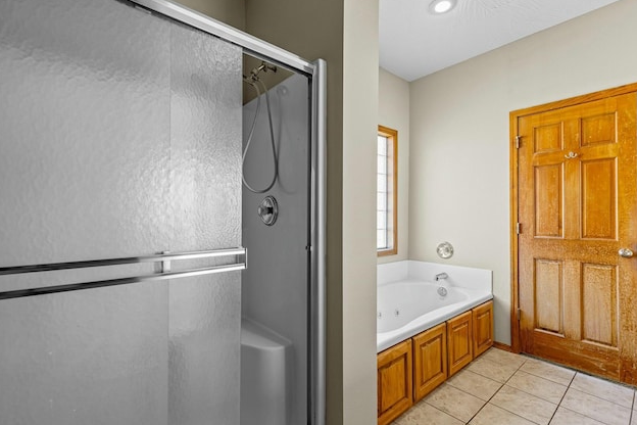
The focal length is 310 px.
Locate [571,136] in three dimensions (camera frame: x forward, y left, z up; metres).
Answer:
(2.38, -1.95, 0.59)

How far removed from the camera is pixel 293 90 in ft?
4.48

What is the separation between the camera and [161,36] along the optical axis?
99 centimetres

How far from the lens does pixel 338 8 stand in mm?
1344

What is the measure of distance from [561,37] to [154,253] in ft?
10.5

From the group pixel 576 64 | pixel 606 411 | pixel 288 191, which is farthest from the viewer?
pixel 576 64

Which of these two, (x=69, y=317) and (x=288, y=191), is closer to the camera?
(x=69, y=317)

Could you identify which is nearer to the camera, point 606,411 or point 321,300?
point 321,300

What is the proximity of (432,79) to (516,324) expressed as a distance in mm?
2487

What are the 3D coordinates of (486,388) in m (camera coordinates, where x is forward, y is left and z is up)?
(2.13, -1.15, -1.20)

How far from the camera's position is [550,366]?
2.42 m

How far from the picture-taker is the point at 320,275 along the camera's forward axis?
4.41 feet

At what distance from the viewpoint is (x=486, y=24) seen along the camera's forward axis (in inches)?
96.1

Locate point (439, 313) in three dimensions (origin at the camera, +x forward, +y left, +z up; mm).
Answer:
(2223, -864, -717)

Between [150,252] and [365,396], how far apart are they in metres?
1.09

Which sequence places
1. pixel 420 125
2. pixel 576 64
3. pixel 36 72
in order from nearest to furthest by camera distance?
pixel 36 72
pixel 576 64
pixel 420 125

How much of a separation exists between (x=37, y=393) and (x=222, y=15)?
213 centimetres

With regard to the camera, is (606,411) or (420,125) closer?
(606,411)

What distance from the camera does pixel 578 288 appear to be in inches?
92.1

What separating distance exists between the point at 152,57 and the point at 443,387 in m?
2.46

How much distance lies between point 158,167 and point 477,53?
10.0ft

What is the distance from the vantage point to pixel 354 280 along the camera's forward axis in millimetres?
1365

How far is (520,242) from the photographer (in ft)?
8.71
